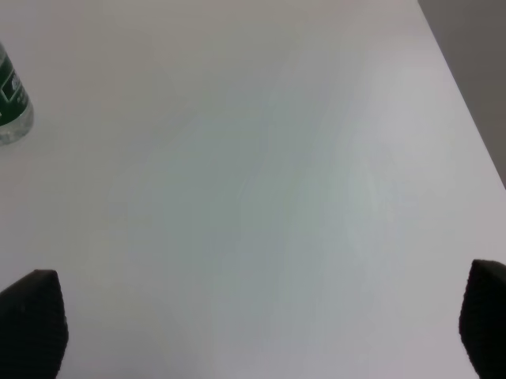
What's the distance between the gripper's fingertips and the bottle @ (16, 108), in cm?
Around 35.5 cm, I'd say.
